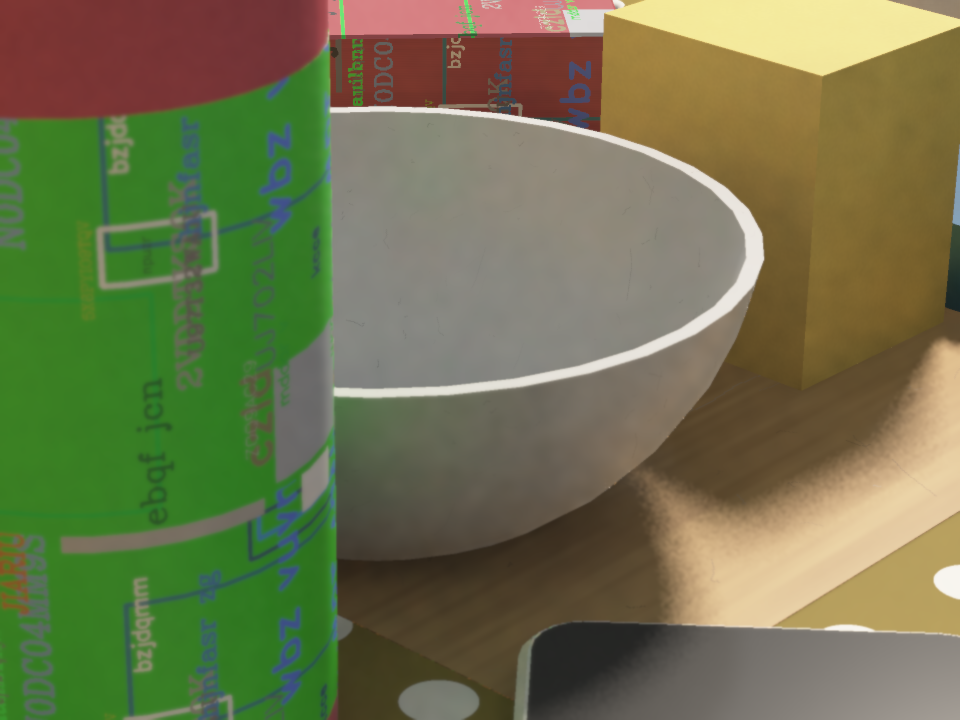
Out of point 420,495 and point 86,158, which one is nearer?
point 86,158

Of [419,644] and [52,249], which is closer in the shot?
[52,249]

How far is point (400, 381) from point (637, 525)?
6.5 cm

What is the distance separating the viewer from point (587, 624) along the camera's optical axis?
1.384 feet

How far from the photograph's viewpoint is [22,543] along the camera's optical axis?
34.4 cm

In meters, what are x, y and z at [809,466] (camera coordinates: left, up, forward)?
(-0.061, -0.020, 0.491)

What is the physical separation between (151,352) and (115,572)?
0.103 feet

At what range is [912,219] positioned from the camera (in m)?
0.532

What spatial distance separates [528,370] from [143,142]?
0.193 metres

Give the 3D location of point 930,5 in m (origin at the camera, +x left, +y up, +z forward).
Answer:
(-0.110, 0.086, 0.649)

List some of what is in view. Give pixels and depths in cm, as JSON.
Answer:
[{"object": "block", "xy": [807, 157], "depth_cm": 50.2}]

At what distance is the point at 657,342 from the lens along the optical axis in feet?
1.385

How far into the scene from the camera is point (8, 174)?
1.058 feet

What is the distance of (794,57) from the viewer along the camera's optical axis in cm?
50.4

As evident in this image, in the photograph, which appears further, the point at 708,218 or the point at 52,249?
the point at 708,218

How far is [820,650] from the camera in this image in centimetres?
41.5

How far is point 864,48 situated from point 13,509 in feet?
0.749

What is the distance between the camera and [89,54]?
31.7 cm
